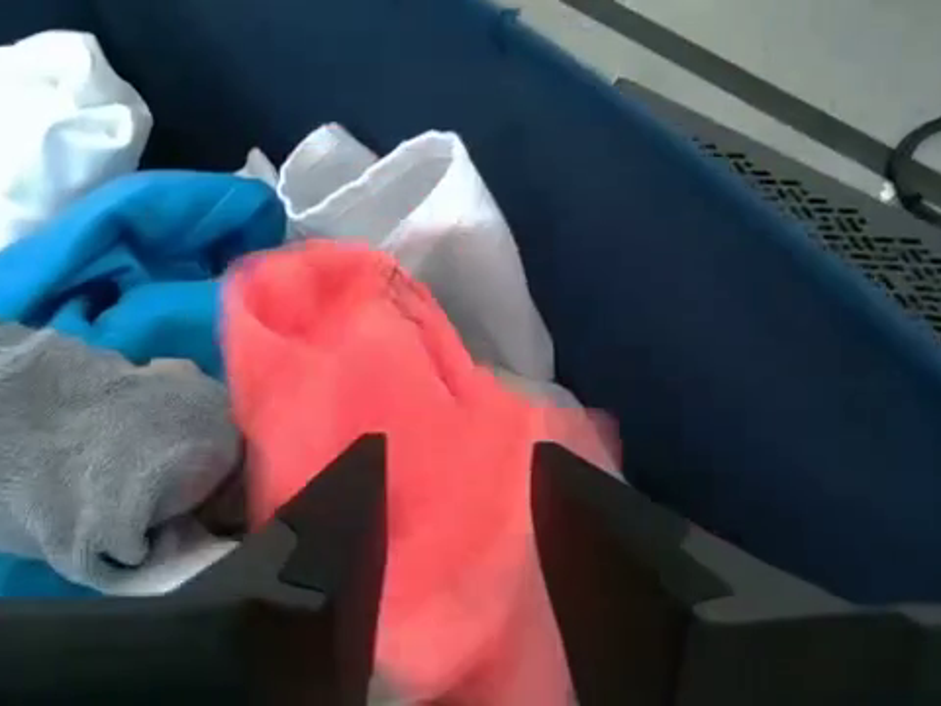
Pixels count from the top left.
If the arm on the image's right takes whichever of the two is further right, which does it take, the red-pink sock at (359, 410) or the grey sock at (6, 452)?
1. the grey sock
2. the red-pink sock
2. the red-pink sock
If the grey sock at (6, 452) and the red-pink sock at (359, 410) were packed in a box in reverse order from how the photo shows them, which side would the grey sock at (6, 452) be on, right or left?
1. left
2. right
2. right
